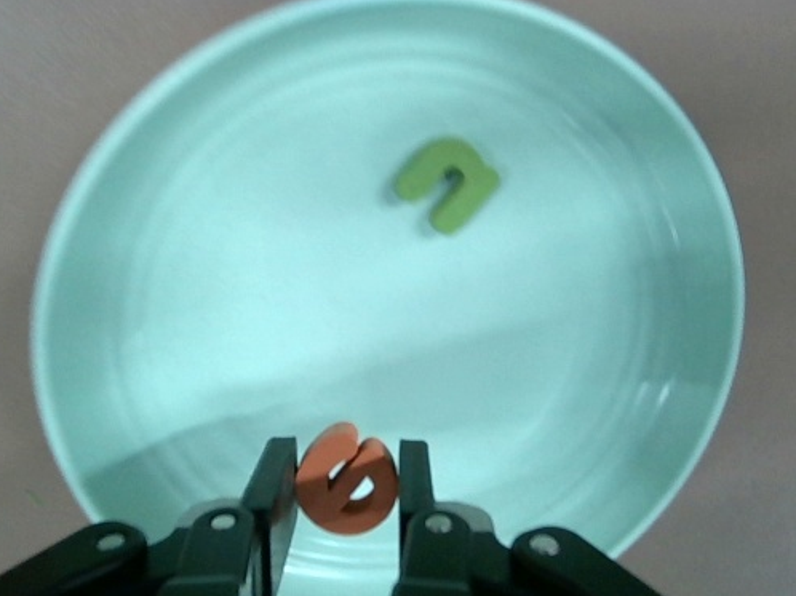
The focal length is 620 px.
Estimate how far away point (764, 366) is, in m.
0.218
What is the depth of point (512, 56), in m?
0.163
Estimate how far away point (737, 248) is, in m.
0.175
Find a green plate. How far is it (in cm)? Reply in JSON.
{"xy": [243, 290], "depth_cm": 18.2}
